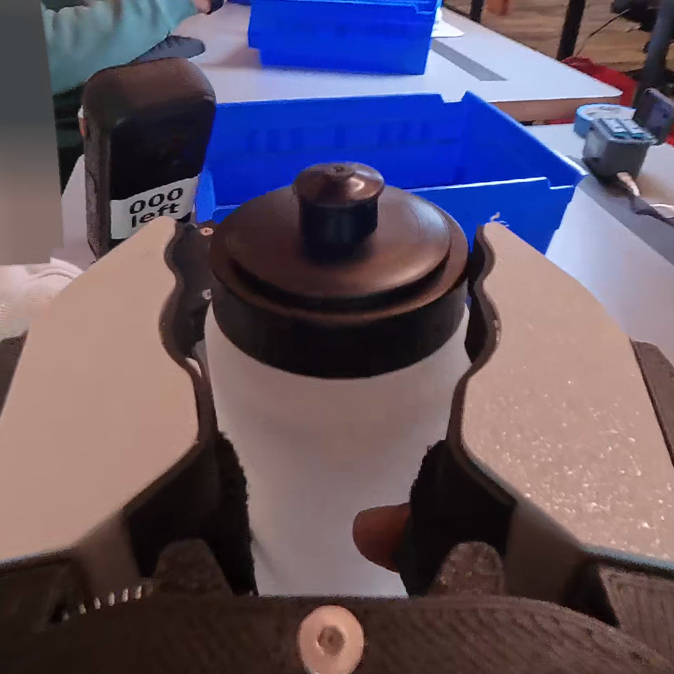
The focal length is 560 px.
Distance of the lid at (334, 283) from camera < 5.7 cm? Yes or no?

No

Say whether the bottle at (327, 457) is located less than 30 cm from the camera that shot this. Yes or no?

Yes

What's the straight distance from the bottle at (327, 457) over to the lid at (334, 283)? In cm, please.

4.5

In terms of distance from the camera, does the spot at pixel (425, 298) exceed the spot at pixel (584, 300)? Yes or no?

Yes

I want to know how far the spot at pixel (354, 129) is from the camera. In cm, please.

55.0

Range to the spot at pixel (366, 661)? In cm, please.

5.4

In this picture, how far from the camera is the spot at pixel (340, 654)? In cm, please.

5.7

